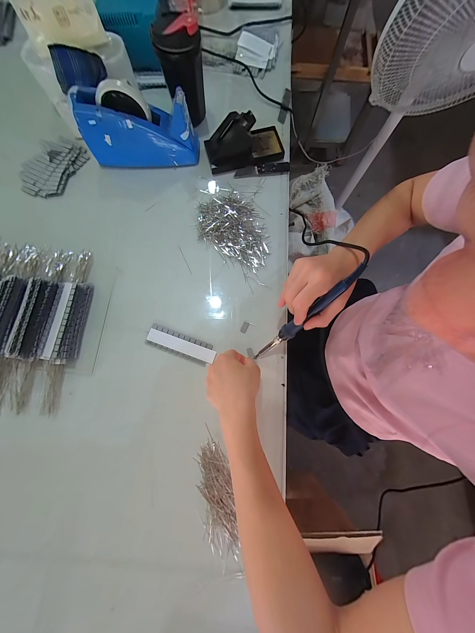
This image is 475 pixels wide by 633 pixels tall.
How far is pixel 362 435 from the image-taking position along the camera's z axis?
1.323ft

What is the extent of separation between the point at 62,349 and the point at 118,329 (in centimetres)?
8.7

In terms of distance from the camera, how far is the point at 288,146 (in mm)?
490

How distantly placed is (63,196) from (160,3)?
1.420 ft

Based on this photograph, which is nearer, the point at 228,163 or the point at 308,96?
the point at 228,163

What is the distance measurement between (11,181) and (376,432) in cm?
89.2

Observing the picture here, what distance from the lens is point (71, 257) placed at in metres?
0.412

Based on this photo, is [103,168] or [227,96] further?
[227,96]

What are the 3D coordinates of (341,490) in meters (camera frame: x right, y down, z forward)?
(0.501, 0.840, 1.042)

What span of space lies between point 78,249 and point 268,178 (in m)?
0.411

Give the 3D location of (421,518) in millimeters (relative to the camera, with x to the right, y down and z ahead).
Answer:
(875, 961, 1025)

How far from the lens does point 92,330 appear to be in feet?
1.296

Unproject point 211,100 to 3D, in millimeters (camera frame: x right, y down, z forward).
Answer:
(-63, -523, 523)

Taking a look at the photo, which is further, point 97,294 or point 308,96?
point 308,96

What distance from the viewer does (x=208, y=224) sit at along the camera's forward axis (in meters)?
0.432

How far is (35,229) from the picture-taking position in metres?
0.415

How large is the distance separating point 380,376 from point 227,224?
36.8 centimetres

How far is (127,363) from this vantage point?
380 mm

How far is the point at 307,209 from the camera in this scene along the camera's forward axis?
88.7 cm

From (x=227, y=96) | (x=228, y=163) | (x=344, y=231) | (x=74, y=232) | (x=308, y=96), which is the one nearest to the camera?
(x=74, y=232)

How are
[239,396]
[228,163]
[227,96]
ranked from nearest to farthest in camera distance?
[239,396]
[228,163]
[227,96]

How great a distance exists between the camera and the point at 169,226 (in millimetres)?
435

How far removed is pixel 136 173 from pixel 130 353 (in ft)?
1.250
